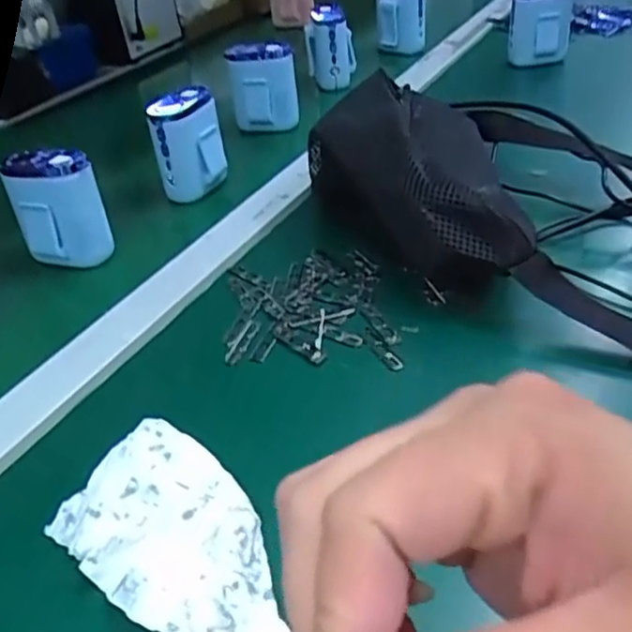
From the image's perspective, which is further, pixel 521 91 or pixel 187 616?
pixel 521 91

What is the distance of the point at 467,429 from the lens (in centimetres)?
12.9

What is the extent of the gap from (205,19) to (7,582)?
39.16 inches

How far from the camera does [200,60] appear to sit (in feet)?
3.393

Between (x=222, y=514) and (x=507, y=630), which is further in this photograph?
(x=222, y=514)

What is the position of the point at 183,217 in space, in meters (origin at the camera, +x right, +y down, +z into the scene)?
(-0.123, -0.091, 0.611)

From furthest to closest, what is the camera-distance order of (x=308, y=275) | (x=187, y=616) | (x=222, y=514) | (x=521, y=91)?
(x=521, y=91) → (x=308, y=275) → (x=222, y=514) → (x=187, y=616)

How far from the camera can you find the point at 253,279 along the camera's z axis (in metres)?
0.474

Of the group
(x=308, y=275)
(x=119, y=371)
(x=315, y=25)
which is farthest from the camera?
(x=315, y=25)

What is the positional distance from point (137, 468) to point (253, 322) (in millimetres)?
137

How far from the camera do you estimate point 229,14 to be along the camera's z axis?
109.5cm

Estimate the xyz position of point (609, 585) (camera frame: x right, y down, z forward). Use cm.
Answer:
(5.1, 4.7, 11.6)

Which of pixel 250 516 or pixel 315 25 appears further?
pixel 315 25

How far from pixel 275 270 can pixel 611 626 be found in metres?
0.387

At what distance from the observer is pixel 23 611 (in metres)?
0.282

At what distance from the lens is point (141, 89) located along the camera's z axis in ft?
3.101

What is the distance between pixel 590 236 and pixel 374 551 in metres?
0.434

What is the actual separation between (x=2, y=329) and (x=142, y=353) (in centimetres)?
13.6

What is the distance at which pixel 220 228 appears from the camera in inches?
20.82

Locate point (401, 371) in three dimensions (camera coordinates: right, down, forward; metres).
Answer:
(0.050, 0.032, 0.382)

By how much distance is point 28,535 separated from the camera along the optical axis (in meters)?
0.311

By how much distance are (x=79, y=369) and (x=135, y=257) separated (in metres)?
0.193

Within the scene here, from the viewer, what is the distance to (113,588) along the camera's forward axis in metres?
0.277
